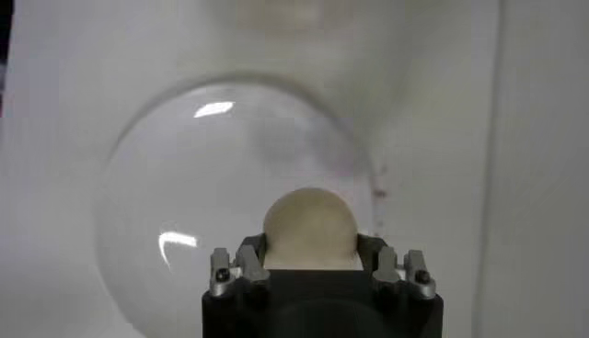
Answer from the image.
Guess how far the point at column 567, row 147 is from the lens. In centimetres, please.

40.6

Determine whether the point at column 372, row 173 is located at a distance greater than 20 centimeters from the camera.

yes

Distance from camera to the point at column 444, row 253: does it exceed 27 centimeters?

yes

